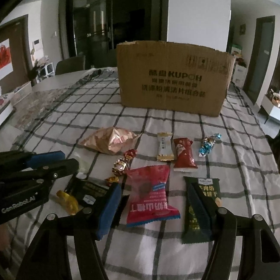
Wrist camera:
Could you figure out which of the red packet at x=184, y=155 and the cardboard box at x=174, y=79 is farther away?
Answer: The cardboard box sits farther back.
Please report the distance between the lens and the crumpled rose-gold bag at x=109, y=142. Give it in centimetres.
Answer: The depth is 17.9 centimetres.
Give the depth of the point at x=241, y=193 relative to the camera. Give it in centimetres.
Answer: Close to 13.4 centimetres.
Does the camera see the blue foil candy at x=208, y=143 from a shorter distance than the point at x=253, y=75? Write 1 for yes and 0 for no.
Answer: 1
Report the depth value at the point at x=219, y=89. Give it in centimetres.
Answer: It's roughly 21.7 centimetres from the lens.
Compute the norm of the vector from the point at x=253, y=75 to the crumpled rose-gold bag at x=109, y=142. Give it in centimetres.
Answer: Close to 348.2 centimetres.
